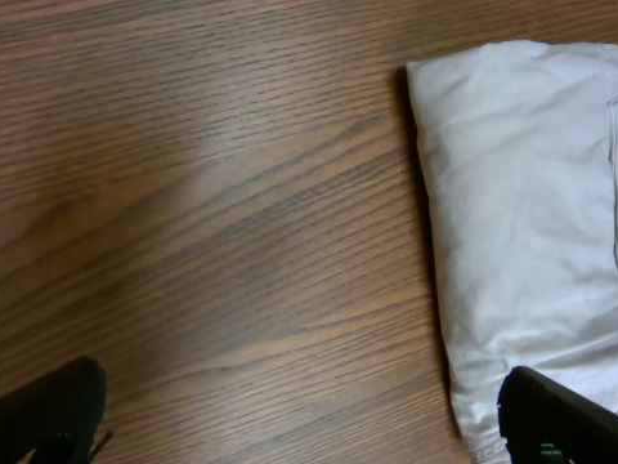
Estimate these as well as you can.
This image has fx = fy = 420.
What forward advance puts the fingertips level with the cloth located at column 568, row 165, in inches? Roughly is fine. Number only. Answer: 9
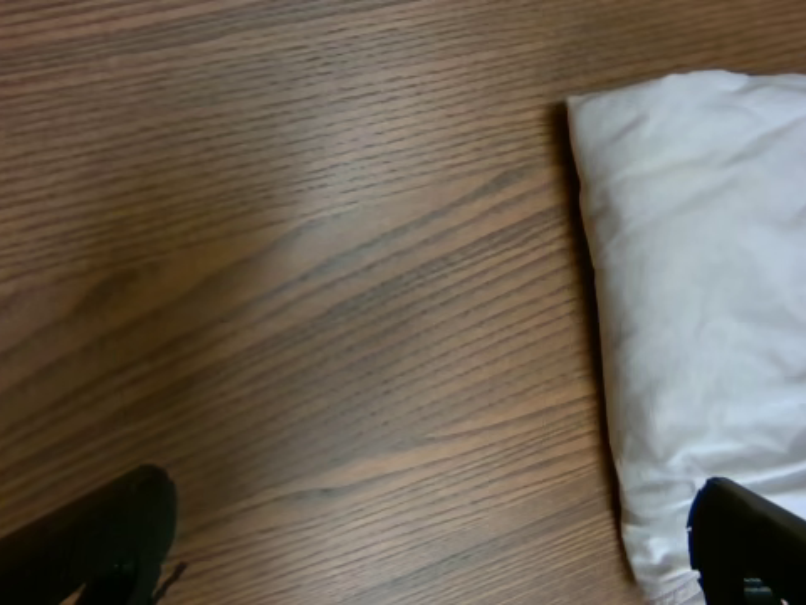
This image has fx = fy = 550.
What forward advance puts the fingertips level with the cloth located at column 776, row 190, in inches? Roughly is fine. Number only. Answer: 9
